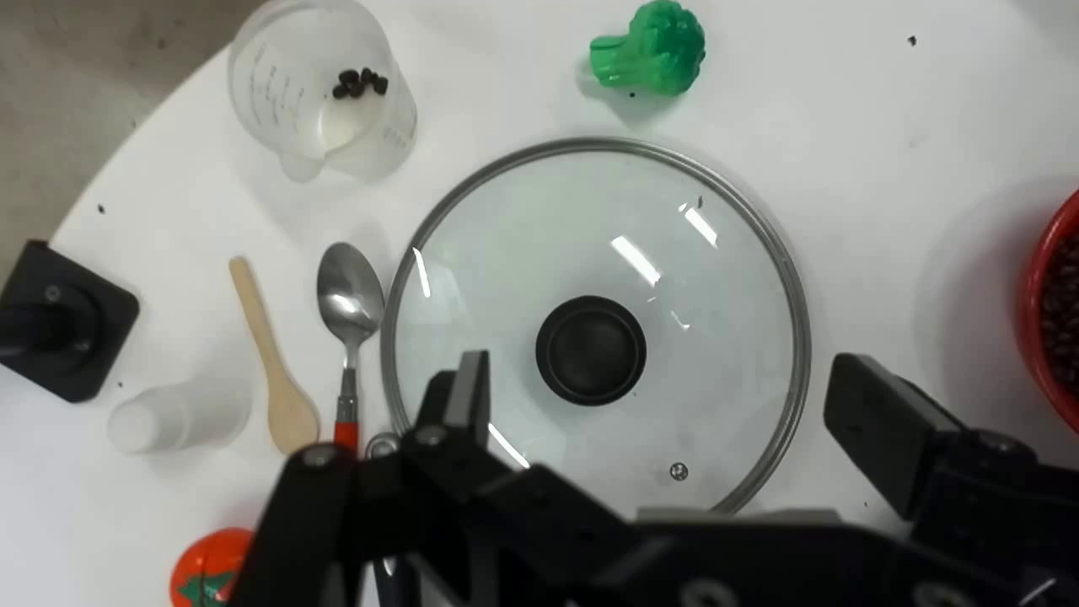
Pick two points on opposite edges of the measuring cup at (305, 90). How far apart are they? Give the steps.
True span ≈ 9.1 cm
Edges: (230, 91), (409, 89)
Span in the image = √((409 − 230)² + (91 − 89)²) = 179 px
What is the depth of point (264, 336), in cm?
38.9
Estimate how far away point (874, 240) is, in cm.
36.2
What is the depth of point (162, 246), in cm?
40.1
